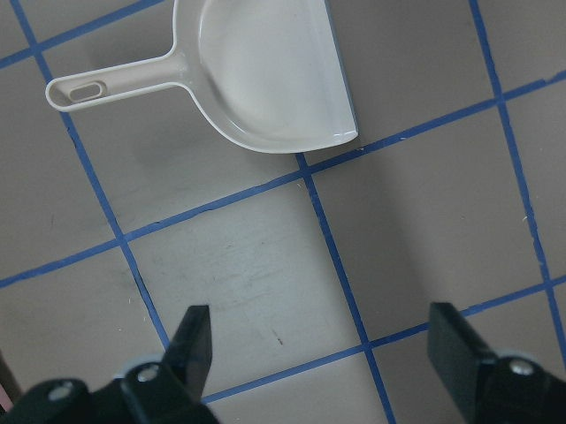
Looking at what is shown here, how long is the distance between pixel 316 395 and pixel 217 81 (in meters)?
0.410

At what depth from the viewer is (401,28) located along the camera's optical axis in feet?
1.514

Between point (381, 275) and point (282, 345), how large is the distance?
6.07 inches

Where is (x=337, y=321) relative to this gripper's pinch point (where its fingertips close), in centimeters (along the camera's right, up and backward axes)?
(4.8, -10.1, -36.1)

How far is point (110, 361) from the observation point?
0.530m

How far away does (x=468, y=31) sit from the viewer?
0.462 m

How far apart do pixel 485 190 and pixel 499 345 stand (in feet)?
0.665

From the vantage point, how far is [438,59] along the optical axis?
1.532ft

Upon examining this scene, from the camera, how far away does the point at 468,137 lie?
18.97 inches

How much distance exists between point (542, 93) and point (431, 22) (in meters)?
0.153

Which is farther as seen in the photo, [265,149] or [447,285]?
[447,285]

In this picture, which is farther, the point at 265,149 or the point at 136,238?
the point at 136,238

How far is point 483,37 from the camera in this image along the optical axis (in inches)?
18.24

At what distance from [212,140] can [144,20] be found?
15.0cm

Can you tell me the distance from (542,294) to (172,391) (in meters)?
0.548

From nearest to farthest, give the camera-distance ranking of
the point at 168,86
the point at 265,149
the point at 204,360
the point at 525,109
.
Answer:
1. the point at 204,360
2. the point at 168,86
3. the point at 265,149
4. the point at 525,109

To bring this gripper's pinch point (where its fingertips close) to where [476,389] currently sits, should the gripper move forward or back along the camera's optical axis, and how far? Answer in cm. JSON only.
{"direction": "back", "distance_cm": 5.2}

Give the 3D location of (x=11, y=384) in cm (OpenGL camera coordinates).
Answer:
(-36.3, -22.7, -53.5)

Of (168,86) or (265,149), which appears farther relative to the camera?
(265,149)

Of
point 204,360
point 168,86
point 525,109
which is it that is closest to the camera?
point 204,360

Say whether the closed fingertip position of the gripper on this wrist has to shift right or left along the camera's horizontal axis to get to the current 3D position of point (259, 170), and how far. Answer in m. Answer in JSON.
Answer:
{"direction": "left", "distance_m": 0.048}

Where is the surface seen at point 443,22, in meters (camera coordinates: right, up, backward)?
(0.171, 0.211, -0.460)

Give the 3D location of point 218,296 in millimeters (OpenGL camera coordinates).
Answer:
(-89, -106, -515)

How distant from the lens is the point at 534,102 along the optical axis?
1.560 feet

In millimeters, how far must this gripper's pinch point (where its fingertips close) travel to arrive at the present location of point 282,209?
340

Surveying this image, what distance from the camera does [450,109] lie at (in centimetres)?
47.6

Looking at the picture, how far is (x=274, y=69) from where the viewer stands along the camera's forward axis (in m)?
0.464
